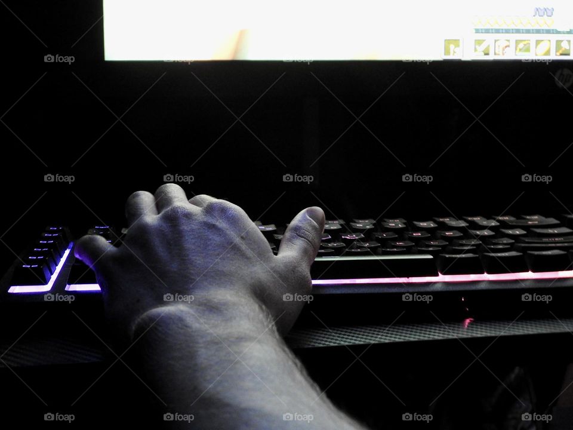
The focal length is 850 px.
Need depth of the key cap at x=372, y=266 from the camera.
The depth is 46.6 cm.

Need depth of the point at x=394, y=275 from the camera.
The depth is 46.6 cm.

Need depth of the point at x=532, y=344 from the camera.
The depth is 43.6 cm.

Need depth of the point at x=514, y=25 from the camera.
The depth is 59.3 cm.

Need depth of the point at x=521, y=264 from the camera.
The depth is 47.8 cm.

